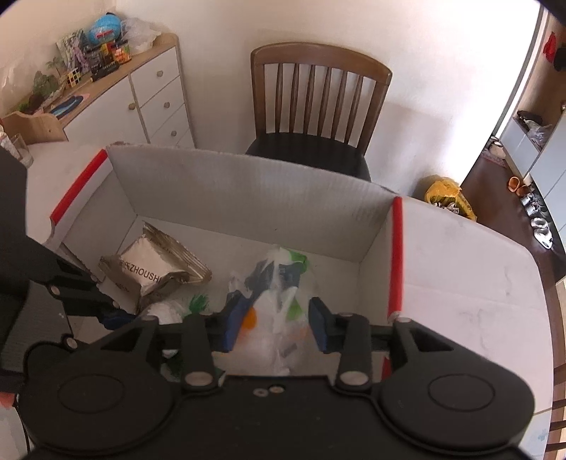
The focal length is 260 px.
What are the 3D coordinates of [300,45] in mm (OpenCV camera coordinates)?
(73, -617, 659)

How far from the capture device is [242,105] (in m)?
0.973

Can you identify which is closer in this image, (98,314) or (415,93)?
(98,314)

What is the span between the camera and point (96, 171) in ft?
0.685

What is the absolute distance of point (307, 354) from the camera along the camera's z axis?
222mm

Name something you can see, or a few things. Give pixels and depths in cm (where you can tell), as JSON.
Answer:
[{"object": "box", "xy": [248, 191], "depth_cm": 22.4}, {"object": "white drawer cabinet", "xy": [149, 99], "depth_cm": 72.2}, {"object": "white table", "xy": [460, 283], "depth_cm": 26.4}, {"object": "tissue pack", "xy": [279, 283]}, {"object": "wooden chair", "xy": [318, 106], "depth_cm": 85.9}]

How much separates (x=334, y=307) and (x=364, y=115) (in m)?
0.815

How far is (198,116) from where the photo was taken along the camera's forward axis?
104.2 cm

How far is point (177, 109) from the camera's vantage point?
0.920 metres

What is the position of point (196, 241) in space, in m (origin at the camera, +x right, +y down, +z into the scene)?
(-0.088, 0.000, 0.280)

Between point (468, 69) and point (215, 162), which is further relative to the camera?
point (468, 69)

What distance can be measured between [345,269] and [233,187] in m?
0.140

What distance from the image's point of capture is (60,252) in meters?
0.180

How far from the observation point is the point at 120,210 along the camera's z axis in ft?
0.859

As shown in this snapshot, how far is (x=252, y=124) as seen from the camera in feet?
3.429

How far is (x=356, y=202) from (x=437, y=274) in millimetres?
160

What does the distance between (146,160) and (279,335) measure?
0.193 metres
